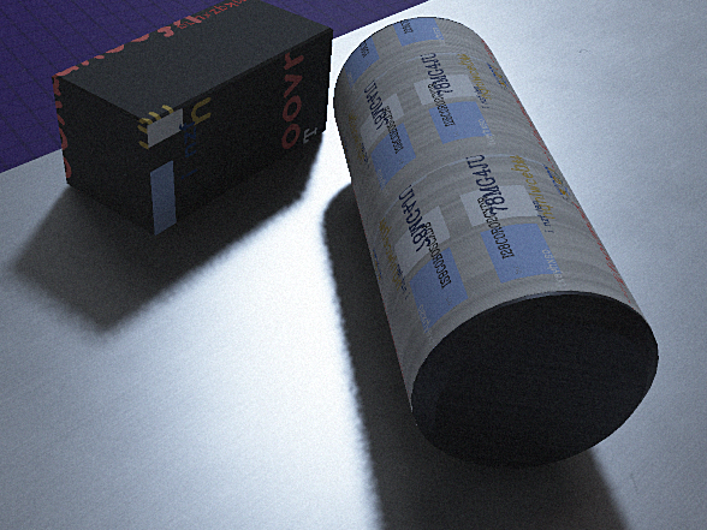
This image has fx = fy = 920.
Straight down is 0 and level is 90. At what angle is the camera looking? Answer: approximately 51 deg
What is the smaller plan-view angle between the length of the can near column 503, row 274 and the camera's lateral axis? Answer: approximately 81 deg
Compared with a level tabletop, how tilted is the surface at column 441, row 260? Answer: approximately 43 deg
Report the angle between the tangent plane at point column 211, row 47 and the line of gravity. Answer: approximately 90 deg
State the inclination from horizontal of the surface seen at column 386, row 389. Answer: approximately 0 deg
